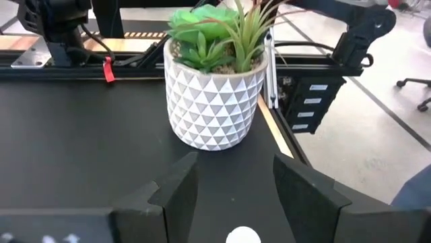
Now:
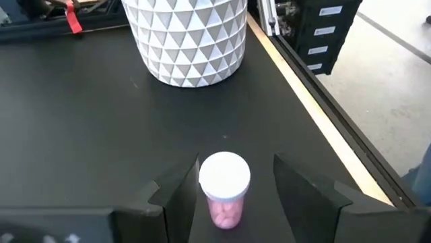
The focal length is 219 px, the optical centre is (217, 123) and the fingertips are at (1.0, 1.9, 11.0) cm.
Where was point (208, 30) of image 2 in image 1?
[225, 106]
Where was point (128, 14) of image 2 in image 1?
[167, 80]
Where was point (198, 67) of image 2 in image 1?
[211, 129]
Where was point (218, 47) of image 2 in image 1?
[231, 118]
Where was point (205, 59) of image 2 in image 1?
[218, 125]
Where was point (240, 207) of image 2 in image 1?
out of view
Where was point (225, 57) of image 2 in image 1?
[235, 125]
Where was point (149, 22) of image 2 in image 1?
[182, 91]
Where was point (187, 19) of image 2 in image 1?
[211, 97]
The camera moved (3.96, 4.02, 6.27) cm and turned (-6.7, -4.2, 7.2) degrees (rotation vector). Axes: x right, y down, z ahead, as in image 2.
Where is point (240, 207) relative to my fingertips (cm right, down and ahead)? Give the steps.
In image 1: out of view, so can't triangulate
Depth ≈ 13.4 cm
Right of the camera = (x − centre x) × depth ÷ focal length = (240 − 217) × 13.4 ÷ 219 = 1.4 cm
Down from the camera = (y − centre y) × depth ÷ focal length = (207 − 123) × 13.4 ÷ 219 = 5.1 cm
Offset = (right, down, depth) − fingertips = (1.4, 5.1, 13.4) − (1.0, 1.9, 11.0) = (0.4, 3.2, 2.4) cm
Between the fingers? no
